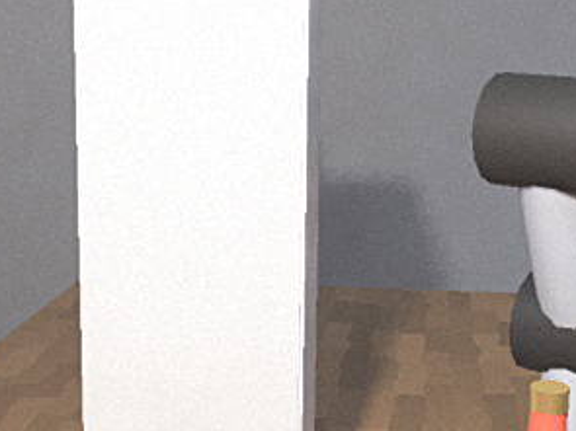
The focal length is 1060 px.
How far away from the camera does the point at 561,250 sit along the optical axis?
99.2 centimetres

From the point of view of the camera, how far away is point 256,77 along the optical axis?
86.1cm

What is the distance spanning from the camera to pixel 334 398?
141.7cm

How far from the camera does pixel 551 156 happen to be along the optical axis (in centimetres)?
92.2

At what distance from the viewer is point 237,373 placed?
35.90 inches

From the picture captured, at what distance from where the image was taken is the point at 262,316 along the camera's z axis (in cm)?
90.0
